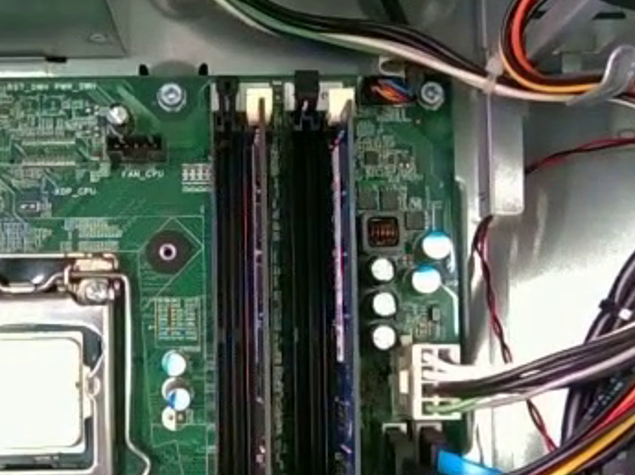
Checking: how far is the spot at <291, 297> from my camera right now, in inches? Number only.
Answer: 7.8
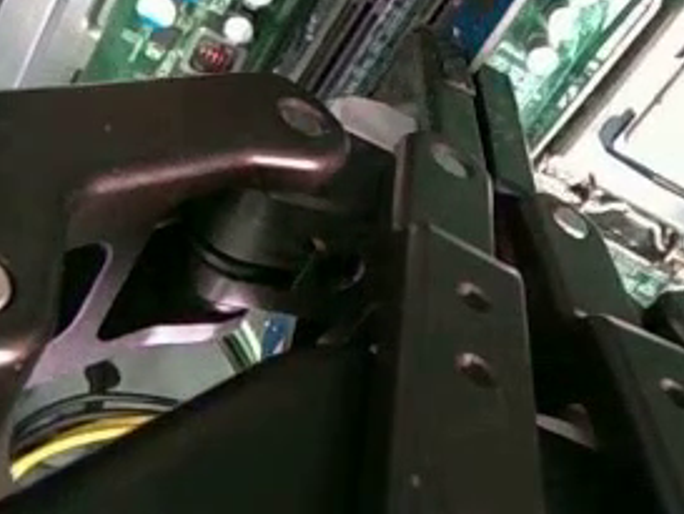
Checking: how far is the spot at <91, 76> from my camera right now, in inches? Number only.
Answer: 8.4
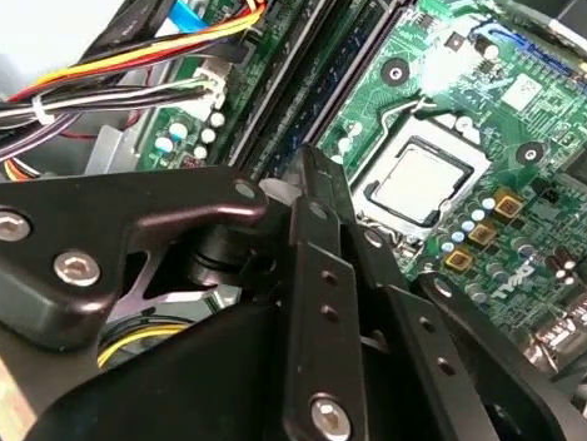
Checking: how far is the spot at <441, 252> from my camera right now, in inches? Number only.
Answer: 10.1
